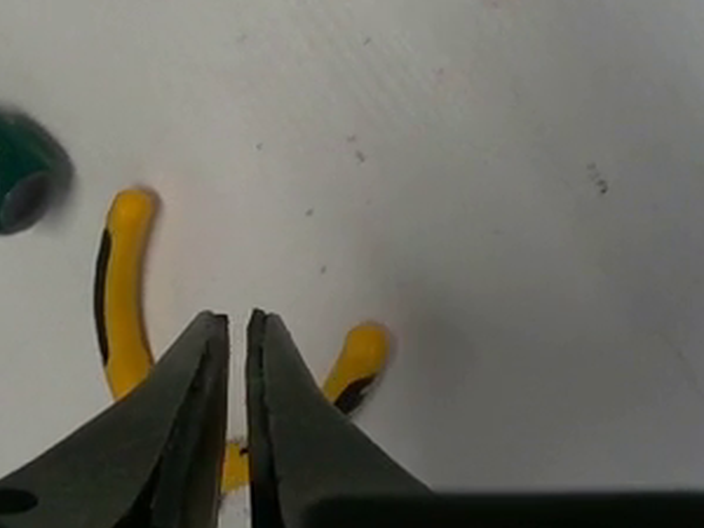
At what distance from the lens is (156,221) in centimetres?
27.6

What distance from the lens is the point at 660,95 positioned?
0.699 ft

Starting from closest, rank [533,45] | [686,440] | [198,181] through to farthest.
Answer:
[533,45], [686,440], [198,181]

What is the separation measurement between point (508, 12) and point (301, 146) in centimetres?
6.6

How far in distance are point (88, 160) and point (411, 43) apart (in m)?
0.110

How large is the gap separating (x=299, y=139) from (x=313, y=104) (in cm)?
1.1

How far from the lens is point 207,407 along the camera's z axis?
0.336 ft

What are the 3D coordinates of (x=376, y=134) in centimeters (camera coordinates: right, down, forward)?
(0.6, -3.4, 24.1)

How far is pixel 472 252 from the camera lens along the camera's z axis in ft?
0.797

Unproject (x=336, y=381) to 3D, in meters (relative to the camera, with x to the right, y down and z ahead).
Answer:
(-0.005, 0.032, 0.256)

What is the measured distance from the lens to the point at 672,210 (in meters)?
0.221

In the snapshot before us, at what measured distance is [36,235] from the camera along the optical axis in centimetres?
29.5

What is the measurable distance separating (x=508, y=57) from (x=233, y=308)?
111 millimetres

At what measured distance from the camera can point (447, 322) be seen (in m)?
0.252

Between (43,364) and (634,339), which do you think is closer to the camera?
(634,339)

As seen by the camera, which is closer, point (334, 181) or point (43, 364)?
point (334, 181)

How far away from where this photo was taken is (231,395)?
107mm

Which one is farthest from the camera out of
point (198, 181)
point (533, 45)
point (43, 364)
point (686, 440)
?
point (43, 364)

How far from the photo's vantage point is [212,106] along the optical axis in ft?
0.836

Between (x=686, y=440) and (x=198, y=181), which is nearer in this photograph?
(x=686, y=440)

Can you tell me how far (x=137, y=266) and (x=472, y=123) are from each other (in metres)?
0.111

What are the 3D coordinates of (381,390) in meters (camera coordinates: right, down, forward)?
(0.008, 0.036, 0.267)

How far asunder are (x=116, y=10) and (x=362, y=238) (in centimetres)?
9.6
